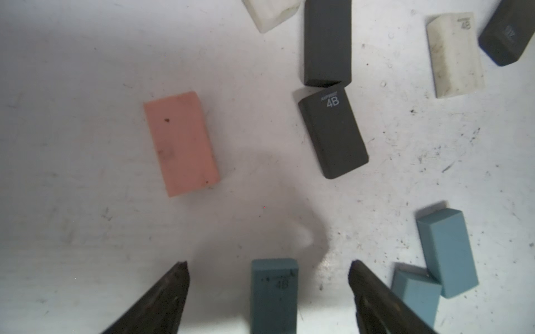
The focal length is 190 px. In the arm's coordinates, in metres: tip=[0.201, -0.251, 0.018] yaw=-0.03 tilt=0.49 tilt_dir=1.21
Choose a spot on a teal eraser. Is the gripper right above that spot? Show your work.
Teal eraser: pixel (273, 295)
Going straight down, the gripper lands at: (266, 268)
Error right in the picture: about 0.003 m
Error up in the picture: about -0.013 m
Picture right, in the arm's axes = (cos(yaw), sin(yaw)) = (cos(-0.03), sin(-0.03)) = (1.000, -0.030)
Picture up, in the arm's axes = (-sin(yaw), cos(yaw)) = (0.030, 1.000)
Move = error right * picture right + error up * picture up = 0.003 * (1.000, -0.030) + (-0.013) * (0.030, 1.000) = (0.003, -0.013) m
Goal = tip + move = (0.201, -0.251) + (0.003, -0.013) = (0.204, -0.264) m
Length of the move = sqrt(0.003^2 + (-0.013)^2) = 0.013 m
Lined up (within 0.02 m)? 0.013 < 0.02, so yes
